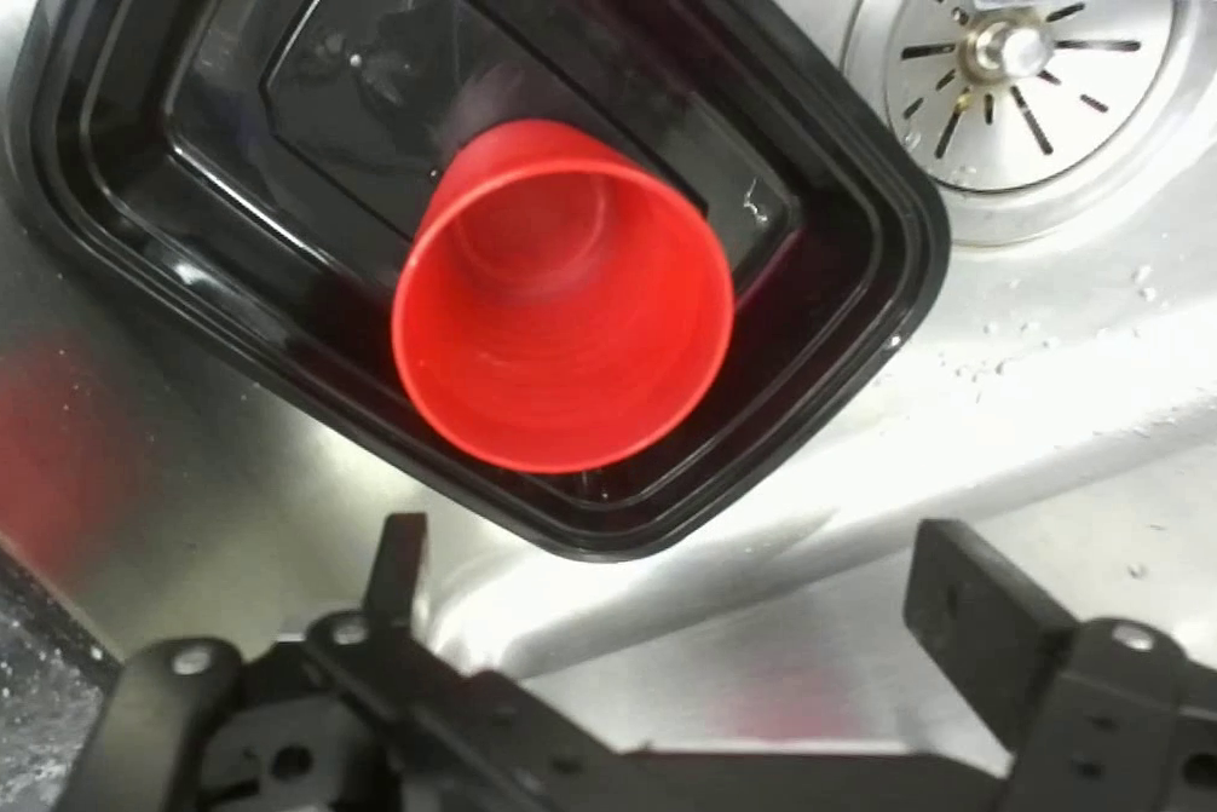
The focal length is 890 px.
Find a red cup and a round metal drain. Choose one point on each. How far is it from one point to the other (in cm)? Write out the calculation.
Red cup: at (563, 304), depth ≈ 27.2 cm
Round metal drain: at (1020, 80), depth ≈ 26.4 cm
Gap across the image ≈ 15.0 cm
Depth gap = 27.2 − 26.4 = 0.8 cm
Total distance = √(gap across the image² + depth gap²) = √(15.0² + 0.8²) = 15.0 cm
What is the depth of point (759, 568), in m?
0.35
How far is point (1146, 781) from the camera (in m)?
0.08
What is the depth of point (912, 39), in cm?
25.8
